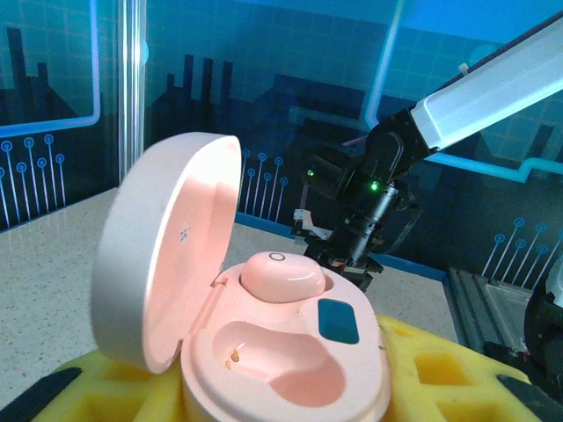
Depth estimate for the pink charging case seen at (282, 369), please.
Estimated at 3.0 inches.

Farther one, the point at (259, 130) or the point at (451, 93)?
The point at (259, 130), by depth.

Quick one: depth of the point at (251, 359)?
The point at (251, 359) sits about 3.0 inches away.

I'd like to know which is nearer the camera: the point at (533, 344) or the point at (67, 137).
The point at (533, 344) is closer to the camera.

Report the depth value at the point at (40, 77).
Depth: 21.7 inches.

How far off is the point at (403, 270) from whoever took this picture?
The point at (403, 270) sits about 27.2 inches away.

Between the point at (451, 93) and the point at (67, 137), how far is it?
It's about 25.1 inches.

